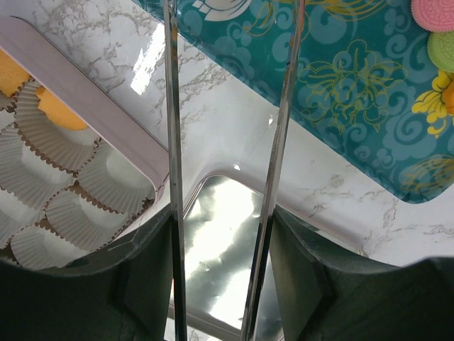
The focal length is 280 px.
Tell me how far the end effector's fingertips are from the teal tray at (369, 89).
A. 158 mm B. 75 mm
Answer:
A. 158 mm
